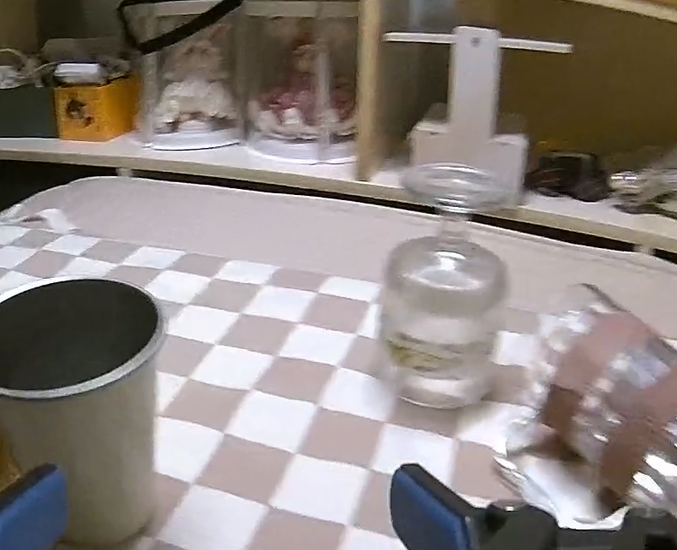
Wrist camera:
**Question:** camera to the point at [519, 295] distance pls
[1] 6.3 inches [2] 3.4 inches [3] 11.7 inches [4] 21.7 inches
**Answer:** 4

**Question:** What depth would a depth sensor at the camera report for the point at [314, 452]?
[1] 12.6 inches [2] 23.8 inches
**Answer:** 1

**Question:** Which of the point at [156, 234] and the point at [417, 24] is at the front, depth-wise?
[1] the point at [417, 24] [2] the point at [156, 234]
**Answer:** 2

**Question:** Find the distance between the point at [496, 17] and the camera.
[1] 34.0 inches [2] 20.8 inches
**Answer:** 1

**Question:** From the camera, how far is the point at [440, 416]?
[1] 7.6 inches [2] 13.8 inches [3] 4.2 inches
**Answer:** 2

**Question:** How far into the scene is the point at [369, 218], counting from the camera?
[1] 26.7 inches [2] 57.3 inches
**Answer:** 1

